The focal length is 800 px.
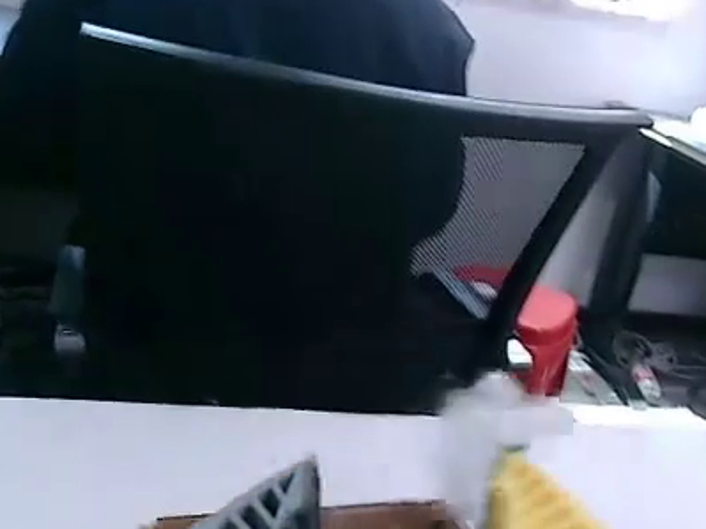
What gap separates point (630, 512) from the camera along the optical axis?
47.4 cm

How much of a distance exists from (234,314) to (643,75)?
1630 millimetres

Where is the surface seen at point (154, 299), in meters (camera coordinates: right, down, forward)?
(-0.197, 0.036, 0.797)

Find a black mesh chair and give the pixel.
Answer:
(326,234)

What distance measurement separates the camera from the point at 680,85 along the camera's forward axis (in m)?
2.09

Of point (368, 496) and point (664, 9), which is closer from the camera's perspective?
point (368, 496)

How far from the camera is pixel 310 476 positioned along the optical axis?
121 millimetres

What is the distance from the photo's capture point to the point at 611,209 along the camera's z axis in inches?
86.30

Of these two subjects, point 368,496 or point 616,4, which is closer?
point 368,496

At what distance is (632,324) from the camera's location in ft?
7.51

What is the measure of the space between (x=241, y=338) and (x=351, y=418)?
12.30 inches

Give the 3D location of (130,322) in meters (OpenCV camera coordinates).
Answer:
(-0.228, 0.060, 0.818)

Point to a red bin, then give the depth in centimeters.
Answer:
(549, 331), 147.3 centimeters

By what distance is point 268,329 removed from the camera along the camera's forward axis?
2.660 ft

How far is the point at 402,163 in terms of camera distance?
701mm

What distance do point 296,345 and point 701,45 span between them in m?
1.68

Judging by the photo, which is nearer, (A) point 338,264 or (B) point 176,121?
(B) point 176,121

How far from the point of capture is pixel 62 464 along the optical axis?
1.455 feet

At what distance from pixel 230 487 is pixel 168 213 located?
35.2 centimetres
